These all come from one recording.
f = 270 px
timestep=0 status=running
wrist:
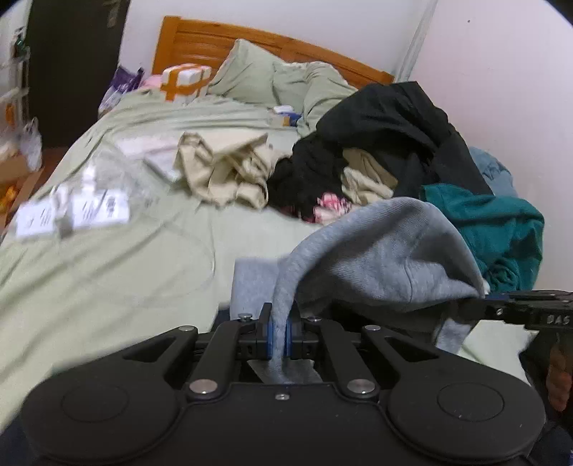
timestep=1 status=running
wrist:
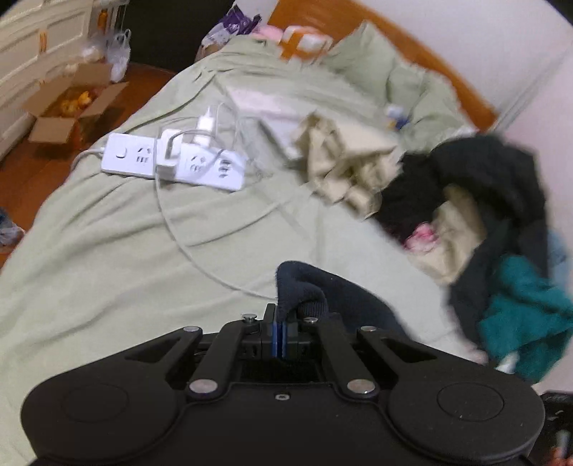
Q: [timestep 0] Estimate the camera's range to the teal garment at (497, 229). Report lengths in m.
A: Maybe 0.511 meters.
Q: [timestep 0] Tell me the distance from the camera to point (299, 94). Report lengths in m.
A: 1.121 meters, roughly.
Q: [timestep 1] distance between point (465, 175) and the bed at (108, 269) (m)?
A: It comes to 0.719 meters.
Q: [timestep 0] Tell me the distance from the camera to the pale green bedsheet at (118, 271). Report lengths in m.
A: About 0.316 meters.
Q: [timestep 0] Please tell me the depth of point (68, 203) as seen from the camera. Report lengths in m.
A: Roughly 0.318 meters.
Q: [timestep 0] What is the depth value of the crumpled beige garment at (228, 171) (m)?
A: Depth: 0.528 meters.
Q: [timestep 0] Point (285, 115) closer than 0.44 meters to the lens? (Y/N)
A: N
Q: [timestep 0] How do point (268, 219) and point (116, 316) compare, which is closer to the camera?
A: Point (116, 316) sits closer.
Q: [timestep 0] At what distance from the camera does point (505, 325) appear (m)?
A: Its depth is about 0.511 meters.
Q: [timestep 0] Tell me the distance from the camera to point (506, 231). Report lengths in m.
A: Depth: 0.506 meters.
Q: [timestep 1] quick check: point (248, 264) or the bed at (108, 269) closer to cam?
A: Pretty sure it's the bed at (108, 269).
